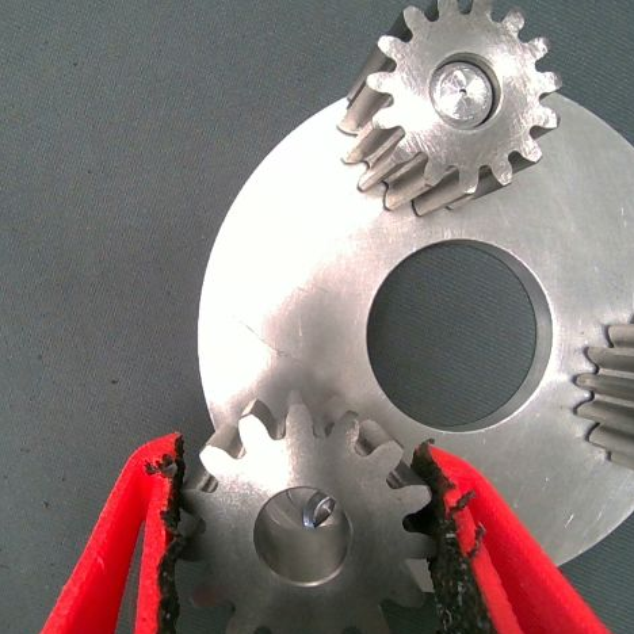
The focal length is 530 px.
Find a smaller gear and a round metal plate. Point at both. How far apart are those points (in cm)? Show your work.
Smaller gear: at (630, 405), depth ≈ 12.5 cm
Round metal plate: at (308, 247), depth ≈ 13.5 cm
Gap across the image ≈ 8.5 cm
Depth gap = 13.5 - 12.5 = 1.0 cm
Distance = √(gap across the image² + depth gap²) = √(8.5² + 1.0²) = 8.6 cm
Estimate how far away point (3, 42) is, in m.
0.137
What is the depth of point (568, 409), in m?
0.139
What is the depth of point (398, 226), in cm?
13.6
